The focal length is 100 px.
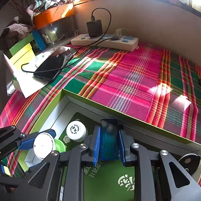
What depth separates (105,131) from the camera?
112mm

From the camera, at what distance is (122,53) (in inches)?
9.60

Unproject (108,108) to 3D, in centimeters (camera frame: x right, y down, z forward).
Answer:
(1.0, 0.9, 11.2)

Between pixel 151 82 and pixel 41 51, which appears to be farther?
pixel 41 51

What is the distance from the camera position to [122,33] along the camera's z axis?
0.271 m

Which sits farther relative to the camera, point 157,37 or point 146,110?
point 157,37

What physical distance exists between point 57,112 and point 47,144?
69 mm

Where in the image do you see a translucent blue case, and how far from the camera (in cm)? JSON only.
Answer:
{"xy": [109, 139], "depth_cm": 10.7}

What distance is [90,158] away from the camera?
6.8 cm

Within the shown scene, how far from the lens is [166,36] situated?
0.728ft

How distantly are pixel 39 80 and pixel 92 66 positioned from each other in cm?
14.7

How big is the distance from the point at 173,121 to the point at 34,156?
0.816 feet

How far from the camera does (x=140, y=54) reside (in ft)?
0.772

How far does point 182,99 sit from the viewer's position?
0.138 metres

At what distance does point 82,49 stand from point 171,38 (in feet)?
1.080

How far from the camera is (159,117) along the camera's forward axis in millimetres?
130

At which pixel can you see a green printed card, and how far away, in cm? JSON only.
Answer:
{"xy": [108, 182], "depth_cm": 8.9}

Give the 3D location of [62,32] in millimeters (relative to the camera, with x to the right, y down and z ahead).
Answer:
(-209, -361, 380)

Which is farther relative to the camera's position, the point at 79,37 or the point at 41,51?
the point at 41,51
